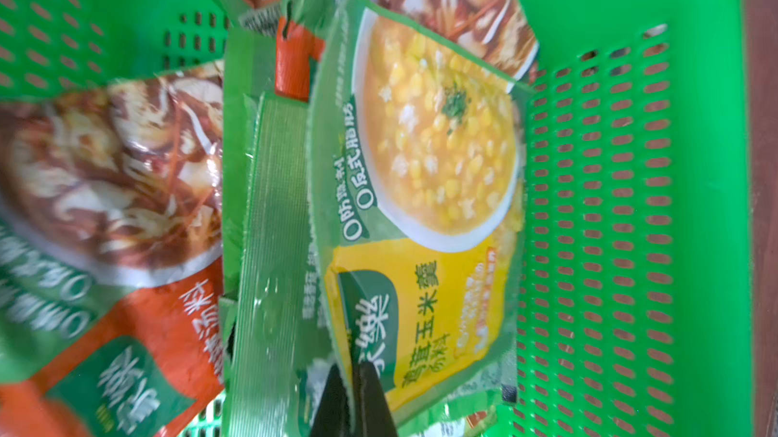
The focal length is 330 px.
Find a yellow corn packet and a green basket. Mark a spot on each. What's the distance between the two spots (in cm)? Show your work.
Yellow corn packet: at (415, 143), depth ≈ 10.7 cm
Green basket: at (46, 5), depth ≈ 10.7 cm
Gap across the image ≈ 12.9 cm
Depth gap = 10.7 − 10.7 = 0.0 cm
Distance = √(gap across the image² + depth gap²) = √(12.9² + 0.0²) = 12.9 cm
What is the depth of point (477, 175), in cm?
12.6
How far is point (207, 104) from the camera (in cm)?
12.8
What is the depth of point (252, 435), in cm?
11.1
